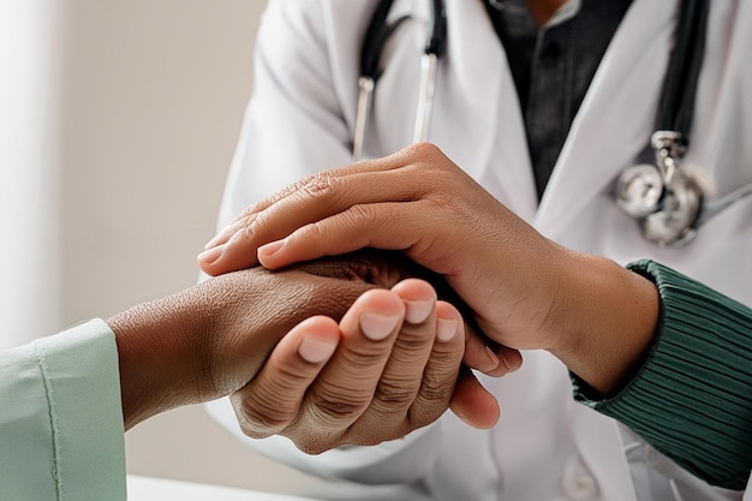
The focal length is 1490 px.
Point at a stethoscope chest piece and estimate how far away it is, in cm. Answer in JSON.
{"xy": [662, 194], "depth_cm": 83.3}
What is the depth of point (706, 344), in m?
0.734
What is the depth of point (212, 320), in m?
0.676
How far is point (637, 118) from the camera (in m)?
0.869
